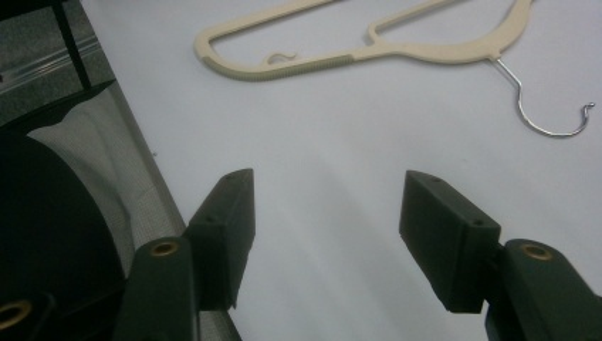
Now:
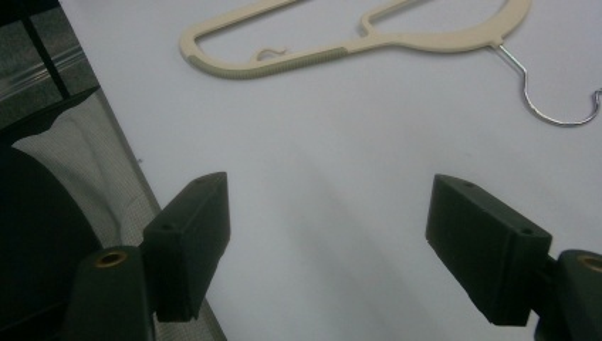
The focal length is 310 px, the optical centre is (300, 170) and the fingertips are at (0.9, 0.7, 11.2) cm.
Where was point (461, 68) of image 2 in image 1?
[460, 79]
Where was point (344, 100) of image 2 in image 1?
[349, 104]
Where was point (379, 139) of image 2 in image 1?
[381, 144]
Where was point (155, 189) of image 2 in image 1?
[169, 182]
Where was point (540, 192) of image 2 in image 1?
[528, 198]
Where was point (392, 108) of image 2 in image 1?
[394, 114]
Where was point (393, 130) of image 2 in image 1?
[394, 135]
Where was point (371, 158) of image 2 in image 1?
[372, 160]
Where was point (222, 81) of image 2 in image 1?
[234, 82]
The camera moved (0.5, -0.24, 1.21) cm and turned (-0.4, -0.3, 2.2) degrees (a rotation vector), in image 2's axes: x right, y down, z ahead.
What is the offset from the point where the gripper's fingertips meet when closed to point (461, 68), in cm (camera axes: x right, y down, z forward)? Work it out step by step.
In image 1: (460, 79)
Lens distortion: small
Without the rotation = (460, 79) rotated by (0.4, 0.3, -2.2) degrees = (459, 70)
Shift in x = 459 - 461 = -2 px, too small to triangulate
Estimated depth ~ 22.3 cm
Right of the camera = (x - centre x) * depth / focal length = (461 - 300) * 22.3 / 310 = 11.6 cm
Down from the camera = (y - centre y) * depth / focal length = (68 - 170) * 22.3 / 310 = -7.3 cm
Offset = (right, down, depth) - fingertips = (11.6, -7.3, 22.3) - (0.9, 0.7, 11.2) = (10.7, -8.0, 11.1) cm
Between the fingers? no
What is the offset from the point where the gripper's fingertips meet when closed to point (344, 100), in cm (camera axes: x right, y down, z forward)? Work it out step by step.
In image 1: (349, 104)
Lens distortion: small
Without the rotation = (349, 104) rotated by (0.4, 0.3, -2.2) degrees = (348, 100)
Shift in x = 348 - 344 = 4 px, too small to triangulate
Estimated depth ~ 21.6 cm
Right of the camera = (x - centre x) * depth / focal length = (344 - 300) * 21.6 / 310 = 3.1 cm
Down from the camera = (y - centre y) * depth / focal length = (100 - 170) * 21.6 / 310 = -4.9 cm
Offset = (right, down, depth) - fingertips = (3.1, -4.9, 21.6) - (0.9, 0.7, 11.2) = (2.2, -5.6, 10.4) cm
Between the fingers? no
